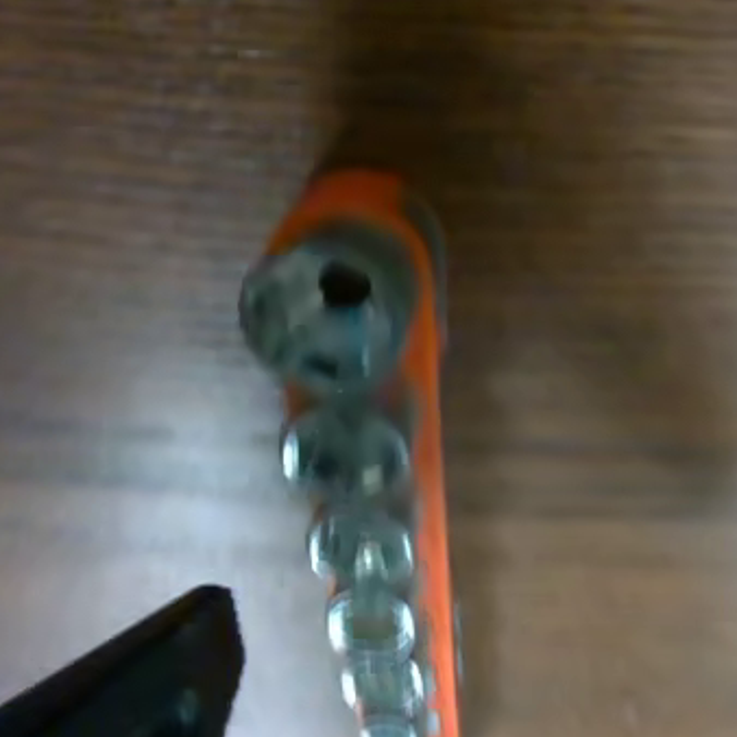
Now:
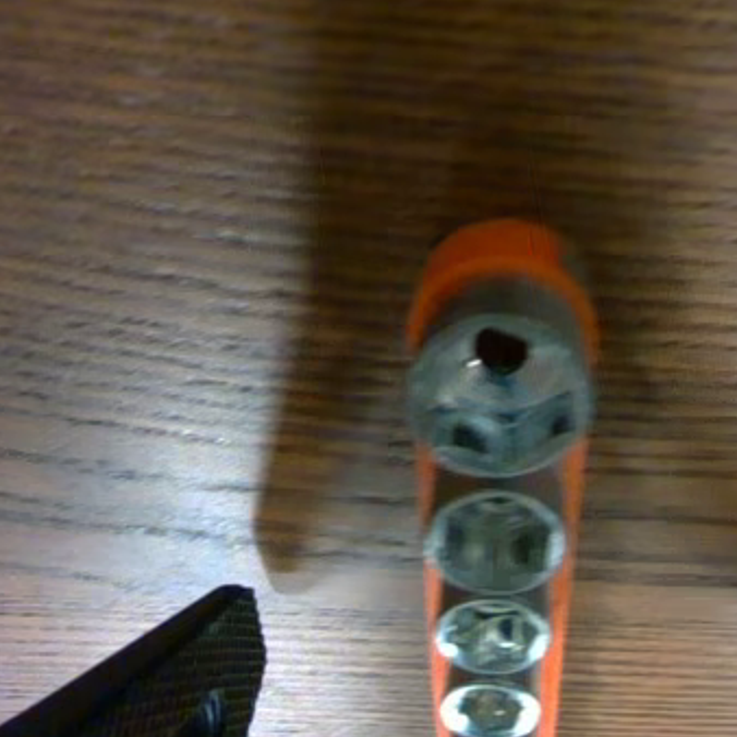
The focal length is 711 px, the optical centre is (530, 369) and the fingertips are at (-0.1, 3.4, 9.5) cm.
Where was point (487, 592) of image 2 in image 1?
[351, 507]
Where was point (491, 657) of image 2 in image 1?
[373, 579]
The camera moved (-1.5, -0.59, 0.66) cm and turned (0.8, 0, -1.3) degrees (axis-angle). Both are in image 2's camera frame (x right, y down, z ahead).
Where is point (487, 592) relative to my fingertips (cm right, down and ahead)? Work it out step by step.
Match in image 1: (351, 507)
Lens distortion: small
With the camera's turn undone = (351, 507) rotated by (-0.8, 0, 1.3) degrees = (347, 513)
Parallax in x = 347 − 487 = -140 px
Pixels from centre = 347 − 530 = -183 px
Depth = (focal length × move right − pixels from centre × move ahead) ÷ parallax = (711 × (-1.5) − (-183) × 0.66) ÷ (-140) = (-1066.5 − (-120.78)) ÷ (-140) = -945.72 ÷ (-140) = 6.8 cm
Right of the camera = (x − centre x) × depth ÷ focal length = (487 − 530) × 6.8 ÷ 711 = -0.4 cm
Down from the camera = (y − centre y) × depth ÷ focal length = (592 − 369) × 6.8 ÷ 711 = 2.1 cm
From the fingertips = (right, down, depth) − fingertips = (-0.4, 2.1, 6.8) − (-0.1, 3.4, 9.5) = (-0.3, -1.3, -2.7) cm
Between the fingers? no
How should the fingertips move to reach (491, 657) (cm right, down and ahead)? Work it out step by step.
Match in image 1: (373, 579)
Lens distortion: small
With the camera's turn undone = (373, 579) rotated by (-0.8, 0, 1.3) degrees = (367, 586)
Parallax in x = 367 − 491 = -124 px
Pixels from centre = 367 − 530 = -163 px
Depth = (focal length × move right − pixels from centre × move ahead) ÷ parallax = (711 × (-1.5) − (-163) × 0.66) ÷ (-124) = (-1066.5 − (-107.58)) ÷ (-124) = -958.92 ÷ (-124) = 7.7 cm
Right of the camera = (x − centre x) × depth ÷ focal length = (491 − 530) × 7.7 ÷ 711 = -0.4 cm
Down from the camera = (y − centre y) × depth ÷ focal length = (657 − 369) × 7.7 ÷ 711 = 3.1 cm
From the fingertips = (right, down, depth) − fingertips = (-0.4, 3.1, 7.7) − (-0.1, 3.4, 9.5) = (-0.3, -0.3, -1.8) cm
Between the fingers? yes
